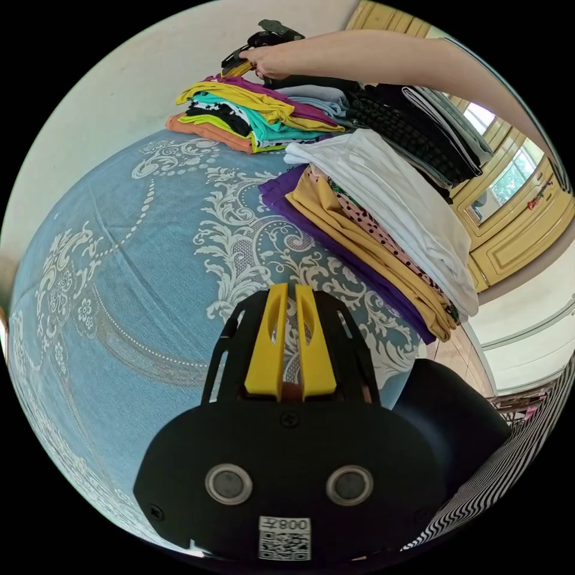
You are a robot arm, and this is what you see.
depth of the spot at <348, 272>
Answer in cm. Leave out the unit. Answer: 26.5
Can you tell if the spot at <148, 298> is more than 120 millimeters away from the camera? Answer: Yep
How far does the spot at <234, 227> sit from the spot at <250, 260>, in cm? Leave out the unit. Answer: 7.2
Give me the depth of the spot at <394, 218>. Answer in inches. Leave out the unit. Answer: 9.2
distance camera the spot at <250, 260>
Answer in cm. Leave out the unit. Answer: 23.8
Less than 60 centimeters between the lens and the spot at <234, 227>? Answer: Yep
